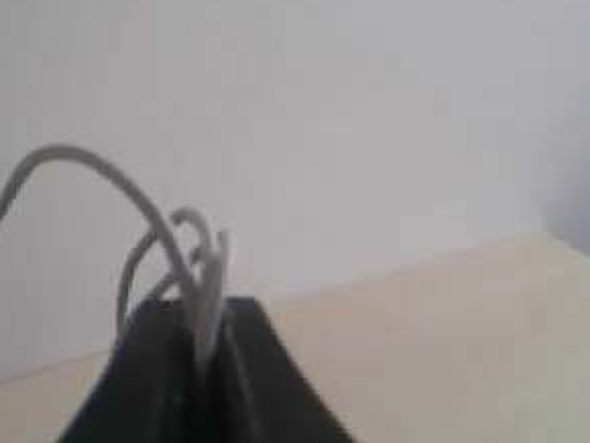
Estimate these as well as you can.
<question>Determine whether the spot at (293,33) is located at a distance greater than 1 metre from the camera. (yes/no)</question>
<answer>no</answer>
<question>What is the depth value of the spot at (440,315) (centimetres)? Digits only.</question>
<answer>91.3</answer>
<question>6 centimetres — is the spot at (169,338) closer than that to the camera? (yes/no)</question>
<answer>no</answer>
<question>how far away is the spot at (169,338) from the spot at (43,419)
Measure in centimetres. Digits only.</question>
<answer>62.7</answer>
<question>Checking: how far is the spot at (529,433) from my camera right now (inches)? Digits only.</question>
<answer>31.3</answer>
